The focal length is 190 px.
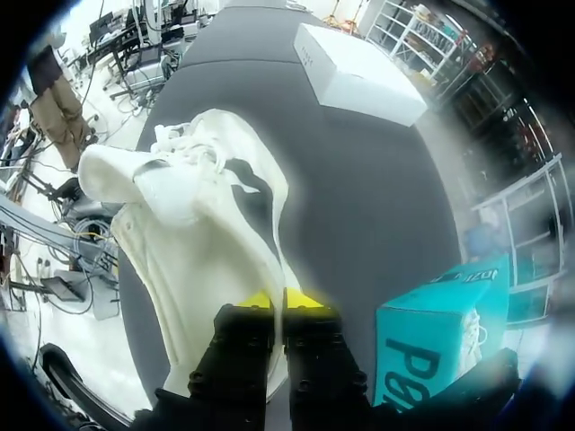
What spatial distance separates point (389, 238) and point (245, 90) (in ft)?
1.34

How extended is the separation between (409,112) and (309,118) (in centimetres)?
28.7

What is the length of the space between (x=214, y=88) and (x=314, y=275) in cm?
42.1

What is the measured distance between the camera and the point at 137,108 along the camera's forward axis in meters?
1.13

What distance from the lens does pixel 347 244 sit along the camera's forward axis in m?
0.27

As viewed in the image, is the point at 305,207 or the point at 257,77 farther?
the point at 257,77

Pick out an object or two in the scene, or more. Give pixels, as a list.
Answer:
- shoe [199, 225]

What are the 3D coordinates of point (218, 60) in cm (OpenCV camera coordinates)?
(-17.6, -44.0, 37.3)

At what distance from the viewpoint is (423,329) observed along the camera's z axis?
0.15m

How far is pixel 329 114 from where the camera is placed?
1.143 feet

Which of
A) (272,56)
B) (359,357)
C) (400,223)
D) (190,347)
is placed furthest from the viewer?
(272,56)

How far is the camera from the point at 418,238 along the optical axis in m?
0.30

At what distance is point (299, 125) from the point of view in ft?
1.06

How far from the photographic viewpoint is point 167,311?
0.14m

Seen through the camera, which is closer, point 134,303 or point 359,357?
point 134,303

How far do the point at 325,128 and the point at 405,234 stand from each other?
25.1 centimetres

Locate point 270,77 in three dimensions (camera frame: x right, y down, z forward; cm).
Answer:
(-2.6, -33.7, 36.5)

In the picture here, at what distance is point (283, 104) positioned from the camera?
0.34 m
